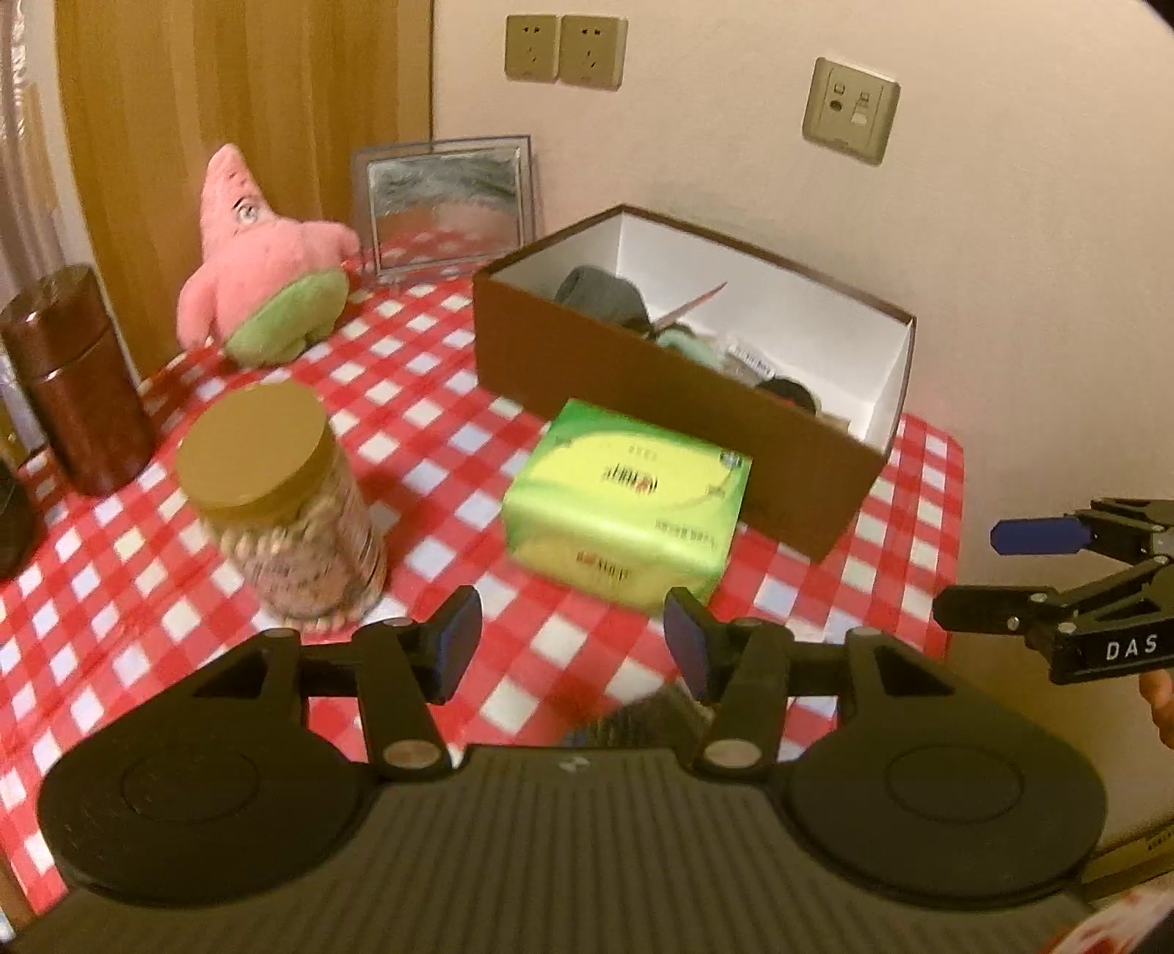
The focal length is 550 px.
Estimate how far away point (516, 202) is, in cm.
61.9
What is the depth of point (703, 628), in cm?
10.6
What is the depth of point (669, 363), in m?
0.357
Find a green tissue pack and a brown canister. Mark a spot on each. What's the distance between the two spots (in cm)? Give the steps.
Green tissue pack: at (621, 508), depth ≈ 30.4 cm
Brown canister: at (263, 468), depth ≈ 24.0 cm
Offset in the image plane ≈ 18.2 cm
Depth offset = 30.4 - 24.0 = 6.4 cm
Total distance = √(offset in the image plane² + depth offset²) = √(18.2² + 6.4²) = 19.3 cm
